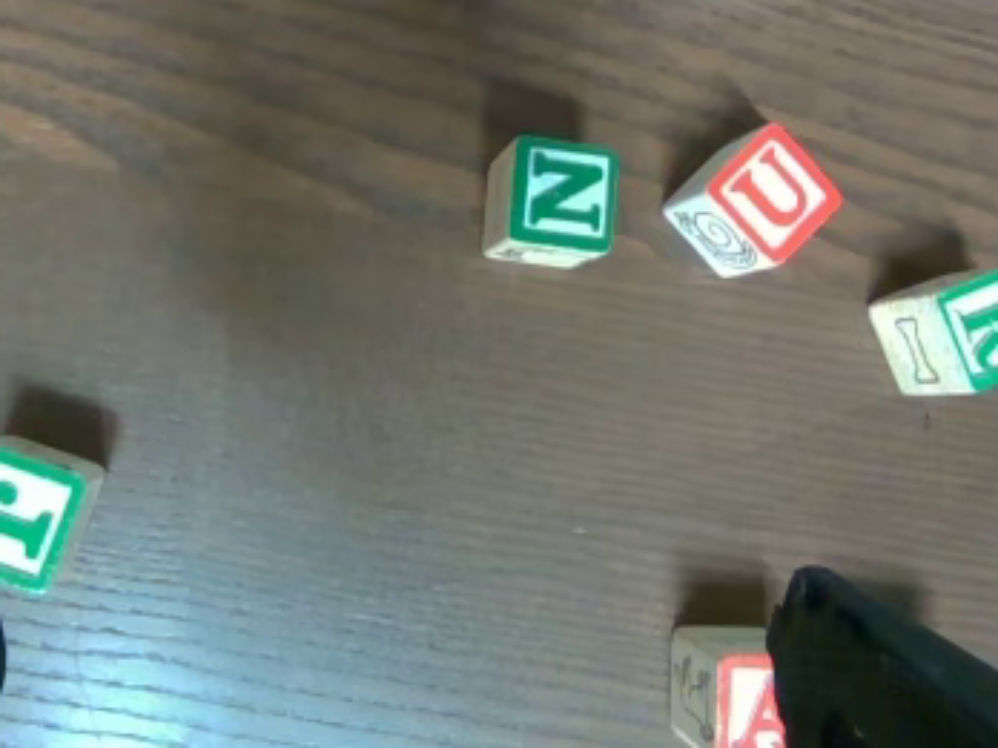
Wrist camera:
The estimated width of the block at column 758, row 196 is 3.9 cm.
In the real scene, the block at column 758, row 196 and the green-marked cube at column 24, row 488 are separated by 20.7 cm, point to point.
